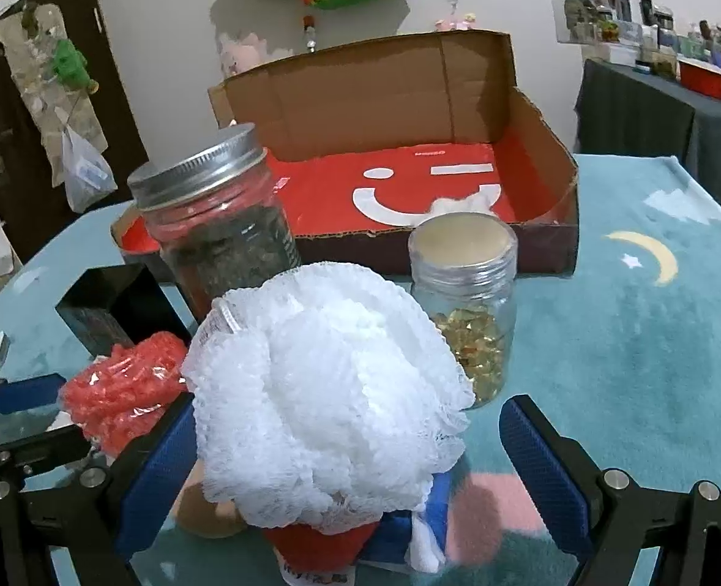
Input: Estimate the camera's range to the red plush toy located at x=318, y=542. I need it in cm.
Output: Approximately 10.2 centimetres.
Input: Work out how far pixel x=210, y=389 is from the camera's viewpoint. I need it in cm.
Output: Approximately 9.2 centimetres.
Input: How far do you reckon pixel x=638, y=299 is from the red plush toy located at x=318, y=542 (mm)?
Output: Approximately 214 millimetres.
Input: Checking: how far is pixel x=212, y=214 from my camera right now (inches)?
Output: Approximately 4.8 inches.
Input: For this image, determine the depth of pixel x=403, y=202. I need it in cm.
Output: Approximately 32.0 centimetres.
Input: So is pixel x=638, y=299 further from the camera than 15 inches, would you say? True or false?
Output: False.
